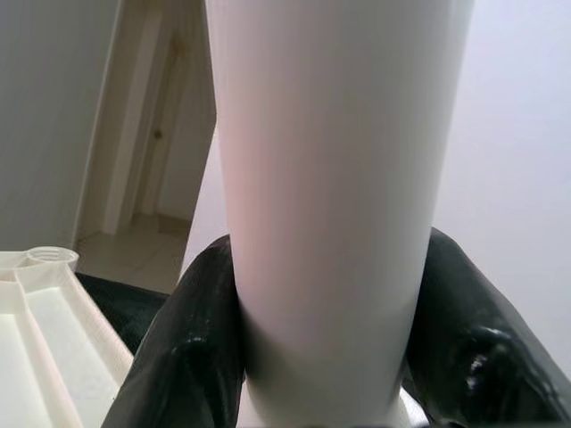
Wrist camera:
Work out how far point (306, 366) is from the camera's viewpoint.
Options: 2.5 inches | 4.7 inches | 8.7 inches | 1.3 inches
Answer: 2.5 inches
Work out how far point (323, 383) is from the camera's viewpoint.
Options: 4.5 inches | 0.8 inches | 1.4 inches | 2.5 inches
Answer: 2.5 inches
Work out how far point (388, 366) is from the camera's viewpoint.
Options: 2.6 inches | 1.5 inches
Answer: 2.6 inches
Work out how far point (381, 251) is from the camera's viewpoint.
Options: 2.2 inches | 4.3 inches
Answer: 2.2 inches
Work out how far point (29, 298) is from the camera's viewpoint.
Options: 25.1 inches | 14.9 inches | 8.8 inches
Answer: 14.9 inches
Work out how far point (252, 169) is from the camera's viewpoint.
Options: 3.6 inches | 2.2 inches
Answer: 2.2 inches
